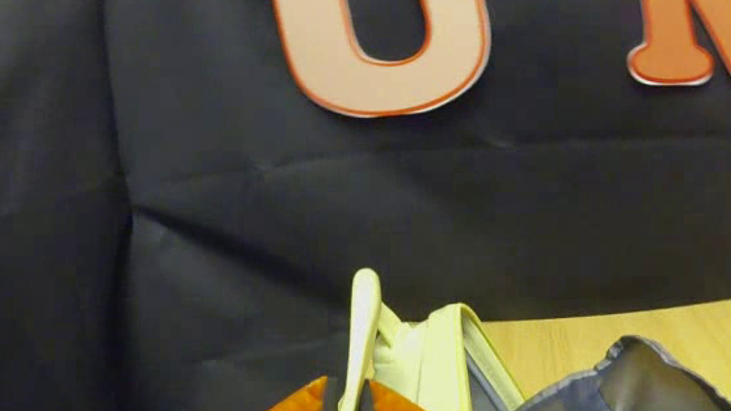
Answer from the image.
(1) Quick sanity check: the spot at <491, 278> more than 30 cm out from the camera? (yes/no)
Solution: yes
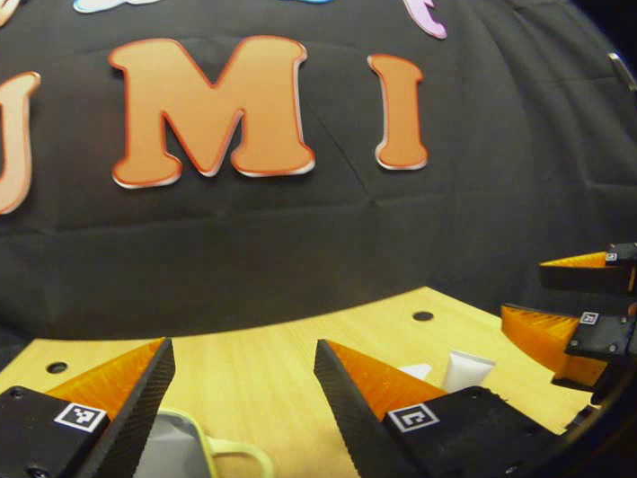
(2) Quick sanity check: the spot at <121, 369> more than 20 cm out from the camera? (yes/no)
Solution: no
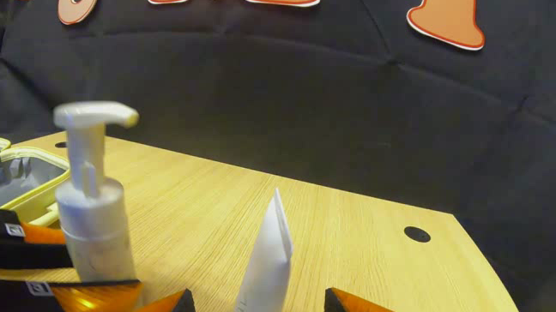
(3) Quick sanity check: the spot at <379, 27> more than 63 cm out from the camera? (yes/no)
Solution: no
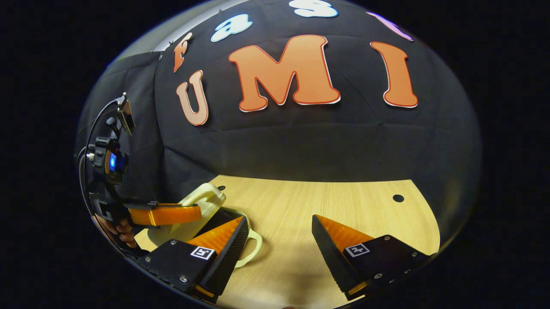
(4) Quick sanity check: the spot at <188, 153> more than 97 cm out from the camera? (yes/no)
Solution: no
